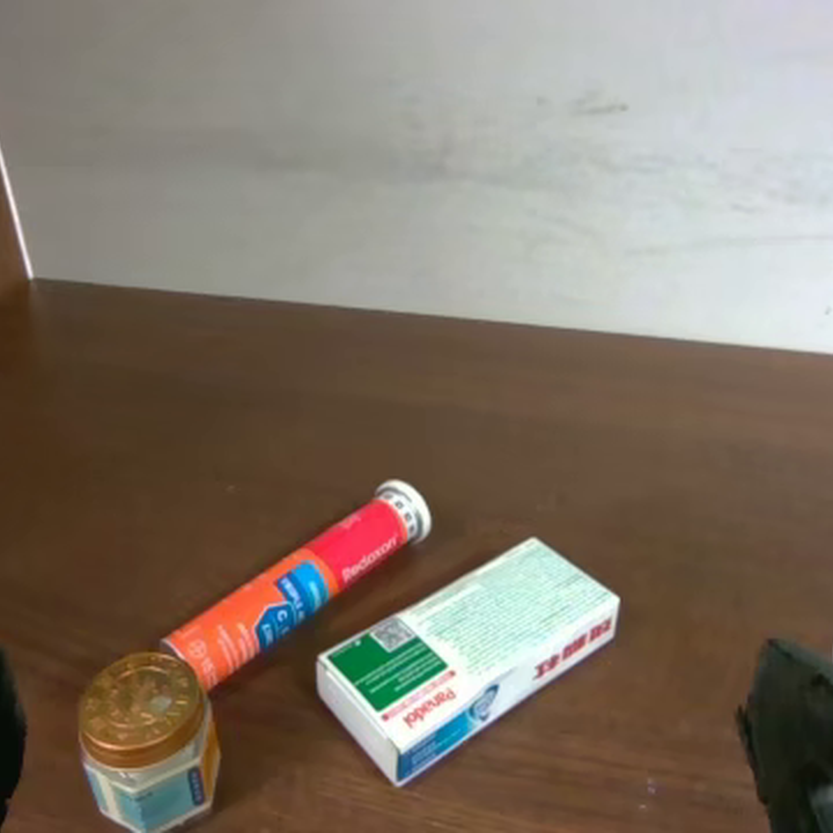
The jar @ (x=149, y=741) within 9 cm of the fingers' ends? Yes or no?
No
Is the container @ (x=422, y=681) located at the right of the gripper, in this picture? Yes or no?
Yes
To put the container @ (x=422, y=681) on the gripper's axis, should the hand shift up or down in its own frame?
Down
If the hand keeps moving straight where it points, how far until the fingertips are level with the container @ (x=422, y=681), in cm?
About 13.3 cm
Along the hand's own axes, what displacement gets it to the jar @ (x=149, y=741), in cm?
Left: 7.3 cm, then down: 11.8 cm, then forward: 9.1 cm
